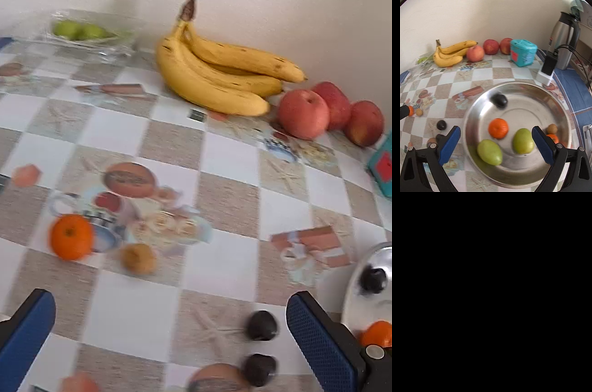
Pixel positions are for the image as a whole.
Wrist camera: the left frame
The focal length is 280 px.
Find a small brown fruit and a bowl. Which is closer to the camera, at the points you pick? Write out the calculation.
Small brown fruit: pixel (138, 258), depth ≈ 20.5 cm
Bowl: pixel (391, 298), depth ≈ 24.0 cm
Comparison: 20.5 < 24.0
Closer to the camera: small brown fruit
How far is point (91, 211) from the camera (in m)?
0.242
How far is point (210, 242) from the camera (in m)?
0.244
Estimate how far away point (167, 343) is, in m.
0.193
